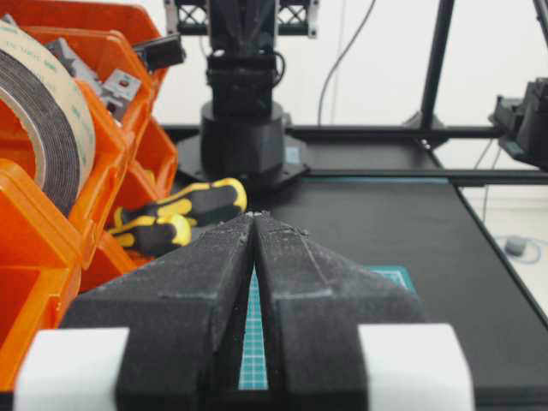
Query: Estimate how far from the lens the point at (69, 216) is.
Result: 254 mm
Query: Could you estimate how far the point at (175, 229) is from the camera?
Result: 375 mm
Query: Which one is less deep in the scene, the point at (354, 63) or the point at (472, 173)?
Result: the point at (472, 173)
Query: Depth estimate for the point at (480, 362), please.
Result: 486 mm
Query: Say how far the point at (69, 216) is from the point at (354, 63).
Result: 1826 mm
